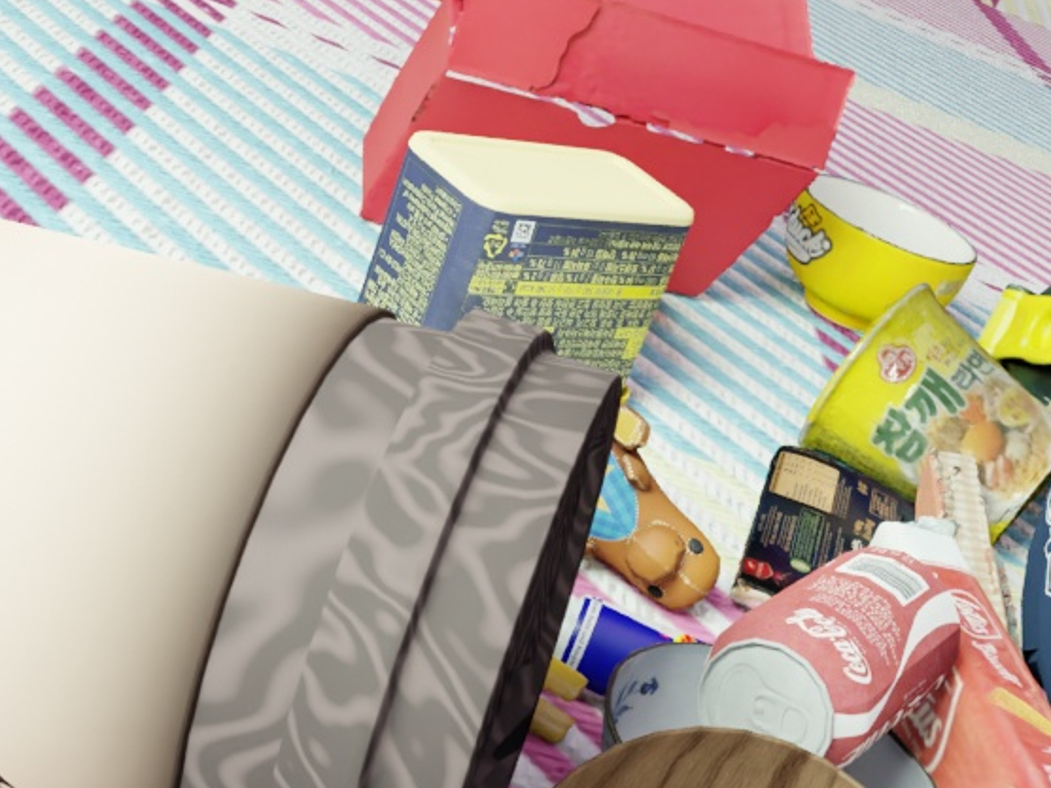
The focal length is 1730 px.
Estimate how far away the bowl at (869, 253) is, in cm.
106.0
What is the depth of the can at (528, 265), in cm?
77.2
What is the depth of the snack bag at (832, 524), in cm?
75.8
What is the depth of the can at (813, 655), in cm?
53.4
